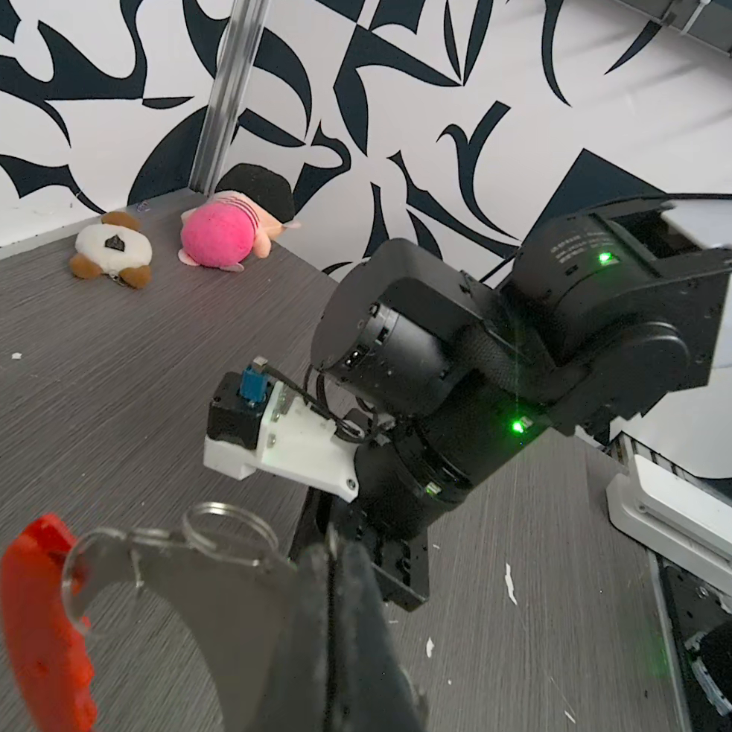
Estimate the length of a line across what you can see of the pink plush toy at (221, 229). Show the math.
Real size ≈ 11.5 cm
Edge pixels: (183, 224), (274, 237)
Apparent size = √((274 - 183)² + (237 - 224)²) = 92 px
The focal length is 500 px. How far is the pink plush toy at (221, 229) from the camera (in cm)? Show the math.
Depth = focal length × real size / apparent size = 500 × 11.5 / 92 = 62.5 cm
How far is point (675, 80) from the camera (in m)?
0.564
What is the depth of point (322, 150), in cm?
74.9
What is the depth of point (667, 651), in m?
0.453
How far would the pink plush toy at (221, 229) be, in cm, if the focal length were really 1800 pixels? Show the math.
Depth = focal length × real size / apparent size = 1800 × 11.5 / 92 = 225.0 cm
